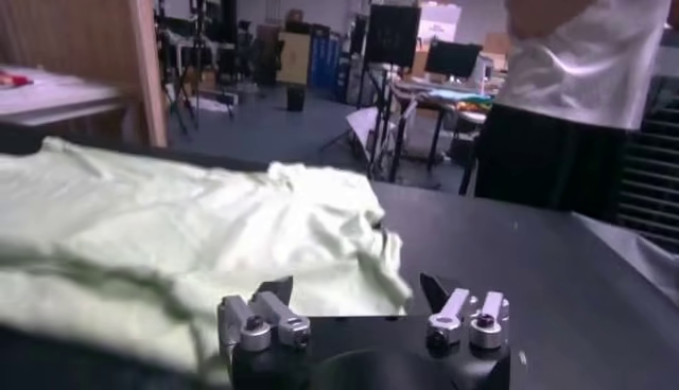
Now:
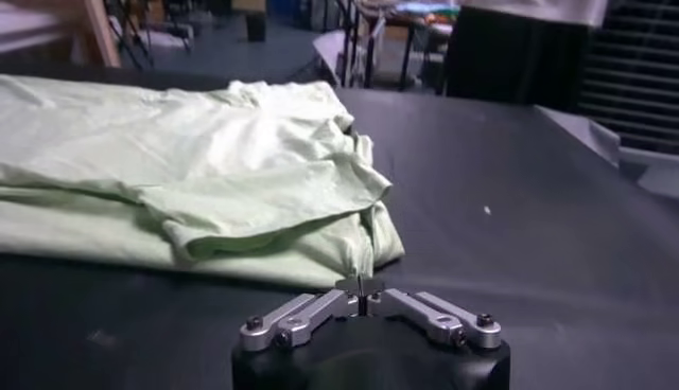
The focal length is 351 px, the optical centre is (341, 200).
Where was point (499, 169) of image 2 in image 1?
[536, 296]
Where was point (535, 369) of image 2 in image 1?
out of view
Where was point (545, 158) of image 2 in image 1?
[589, 285]
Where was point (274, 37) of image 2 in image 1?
[311, 108]
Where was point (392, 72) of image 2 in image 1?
[421, 148]
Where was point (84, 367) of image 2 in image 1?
out of view
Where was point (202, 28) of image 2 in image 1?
[246, 96]
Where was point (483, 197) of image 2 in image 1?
[518, 337]
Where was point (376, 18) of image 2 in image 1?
[408, 101]
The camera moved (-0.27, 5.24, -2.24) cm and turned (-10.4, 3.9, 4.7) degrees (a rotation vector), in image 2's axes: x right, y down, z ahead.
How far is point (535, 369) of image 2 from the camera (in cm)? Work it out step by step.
Match in image 1: out of view, so can't triangulate
Depth: about 20.0 cm
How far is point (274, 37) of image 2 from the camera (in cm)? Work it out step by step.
Match in image 1: (311, 108)
Lens distortion: small
Corrected for the turn = (311, 108) rotated by (10.4, -3.9, -4.7) degrees = (273, 39)
Disparity in y = 39 - 37 = 2 px, too small to triangulate
Depth: about 517.7 cm
